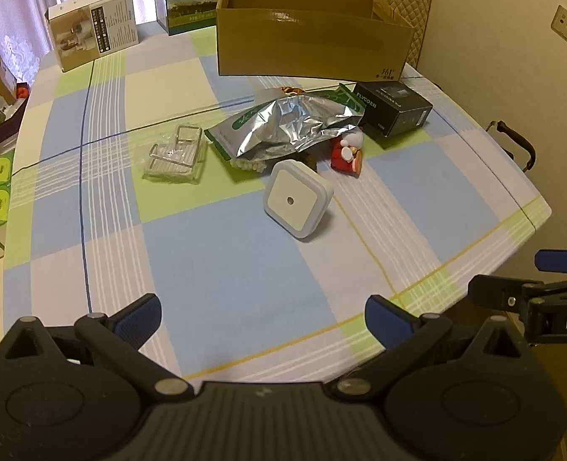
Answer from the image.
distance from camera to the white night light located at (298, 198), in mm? 314 mm
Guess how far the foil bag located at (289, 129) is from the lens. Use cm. 36.4 cm
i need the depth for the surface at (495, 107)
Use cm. 92.1 cm
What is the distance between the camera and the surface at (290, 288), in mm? 311 mm
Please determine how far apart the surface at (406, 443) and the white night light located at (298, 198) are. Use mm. 279 mm
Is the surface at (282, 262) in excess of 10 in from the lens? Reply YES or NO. YES
